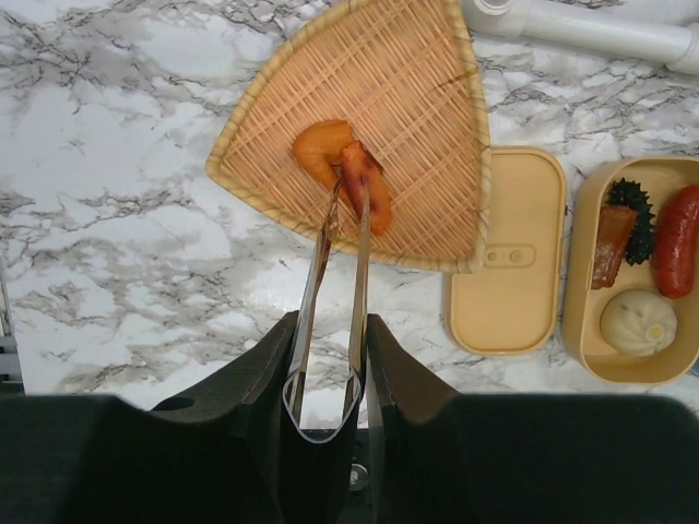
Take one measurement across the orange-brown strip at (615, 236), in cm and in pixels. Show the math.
Physical size: about 6.9 cm
Opposite edges: (609, 286), (619, 205)
Size in the image = sqrt((619 - 609)^2 + (286 - 205)^2) = 82 px
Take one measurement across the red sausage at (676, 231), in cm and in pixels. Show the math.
Physical size: about 9.0 cm
Opposite edges: (669, 297), (681, 189)
Size in the image = sqrt((681 - 669)^2 + (297 - 189)^2) = 109 px
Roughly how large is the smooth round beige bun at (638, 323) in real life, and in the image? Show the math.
Physical size: about 5.8 cm
Opposite edges: (634, 355), (643, 289)
Size in the image = sqrt((643 - 634)^2 + (355 - 289)^2) = 67 px
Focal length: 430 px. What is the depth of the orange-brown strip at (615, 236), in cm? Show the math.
Depth = focal length * physical size / size in the image = 430 * 6.9 / 82 = 36.2 cm
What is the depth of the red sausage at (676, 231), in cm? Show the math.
Depth = focal length * physical size / size in the image = 430 * 9.0 / 109 = 35.5 cm
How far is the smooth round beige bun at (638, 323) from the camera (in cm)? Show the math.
Depth = focal length * physical size / size in the image = 430 * 5.8 / 67 = 37.2 cm
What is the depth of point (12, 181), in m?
0.377
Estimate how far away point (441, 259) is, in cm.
33.1
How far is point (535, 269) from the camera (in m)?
0.379
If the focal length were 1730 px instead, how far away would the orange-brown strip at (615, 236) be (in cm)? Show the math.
Depth = focal length * physical size / size in the image = 1730 * 6.9 / 82 = 145.6 cm
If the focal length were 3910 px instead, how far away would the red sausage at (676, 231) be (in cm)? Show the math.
Depth = focal length * physical size / size in the image = 3910 * 9.0 / 109 = 322.8 cm
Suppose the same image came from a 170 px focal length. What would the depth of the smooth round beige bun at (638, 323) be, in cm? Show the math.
Depth = focal length * physical size / size in the image = 170 * 5.8 / 67 = 14.7 cm
